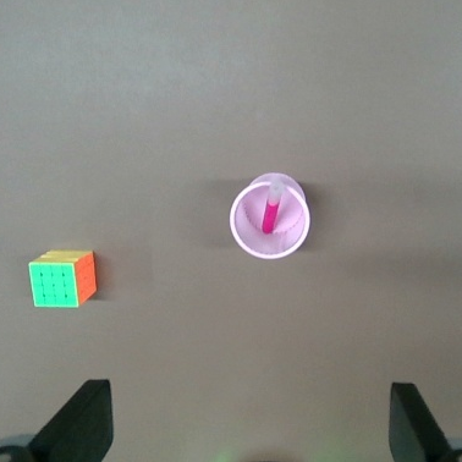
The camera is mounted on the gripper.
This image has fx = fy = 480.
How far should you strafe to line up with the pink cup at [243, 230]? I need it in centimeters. Left 3.6 centimeters
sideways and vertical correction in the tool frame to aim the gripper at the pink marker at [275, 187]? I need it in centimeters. Right 0.3 centimeters / up 8.0 centimeters
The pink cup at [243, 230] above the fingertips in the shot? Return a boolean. True
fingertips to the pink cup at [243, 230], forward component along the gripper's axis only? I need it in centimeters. About 41.8 centimeters
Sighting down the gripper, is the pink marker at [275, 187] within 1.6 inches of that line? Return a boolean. False
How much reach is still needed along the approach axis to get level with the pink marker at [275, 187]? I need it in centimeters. About 39.9 centimeters
